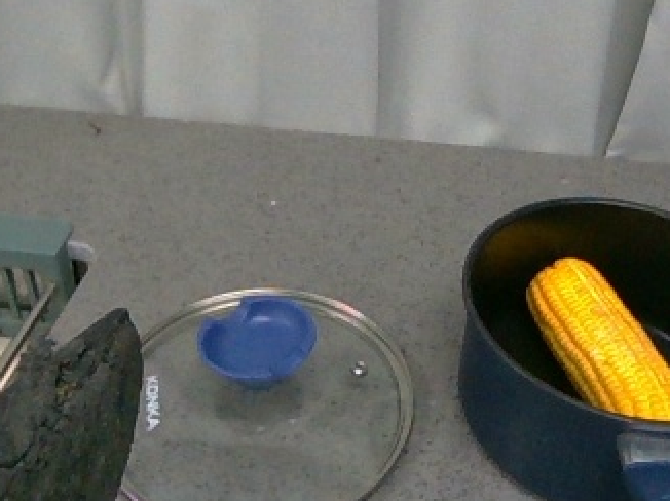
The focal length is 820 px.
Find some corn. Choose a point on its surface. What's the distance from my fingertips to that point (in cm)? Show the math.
Where the fingertips would meet: pixel (482, 340), depth ≈ 10.2 cm
Corn: pixel (617, 372), depth ≈ 40.9 cm
Ahead = object depth - fingertip depth = 40.9 - 10.2 = 30.7 cm
Right of the fingertips ≈ 9.9 cm
Down from the fingertips ≈ 7.2 cm
Distance = √(ahead² + right² + down²) = √(30.7² + 9.9² + 7.2²) = 33.1 cm
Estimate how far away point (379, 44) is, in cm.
67.7
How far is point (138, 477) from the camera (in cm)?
41.3
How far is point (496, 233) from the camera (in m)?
0.459
